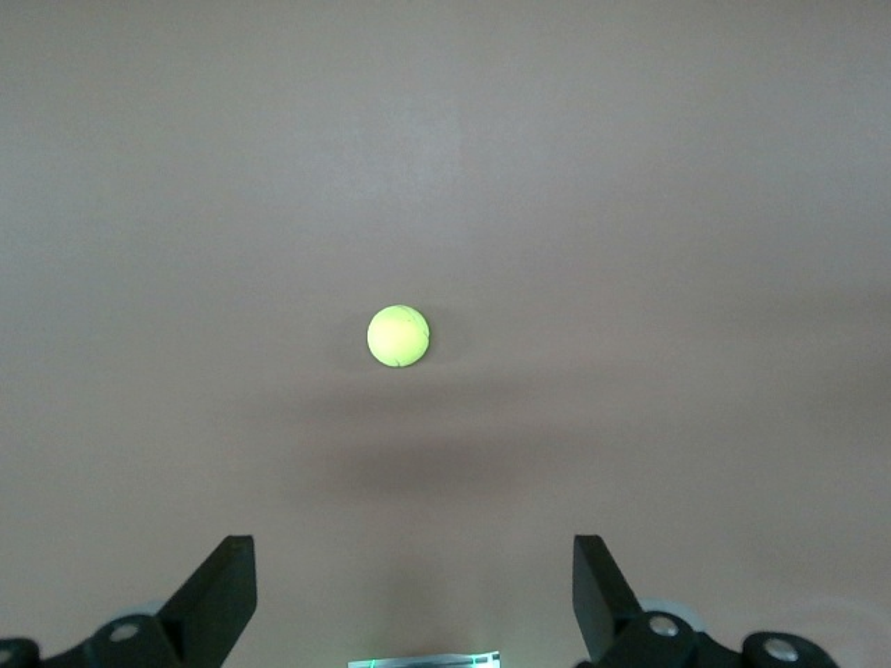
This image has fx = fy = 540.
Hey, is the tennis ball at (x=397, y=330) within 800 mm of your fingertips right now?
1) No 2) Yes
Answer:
2
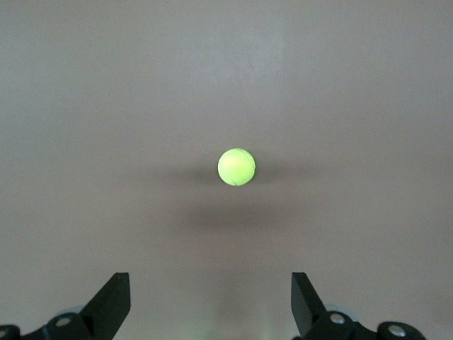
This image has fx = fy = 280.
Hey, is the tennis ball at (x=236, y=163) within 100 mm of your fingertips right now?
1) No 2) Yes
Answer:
1
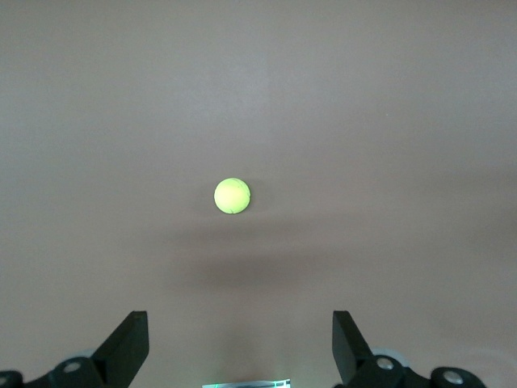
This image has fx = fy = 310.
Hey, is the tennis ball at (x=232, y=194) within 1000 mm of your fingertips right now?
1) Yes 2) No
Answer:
1
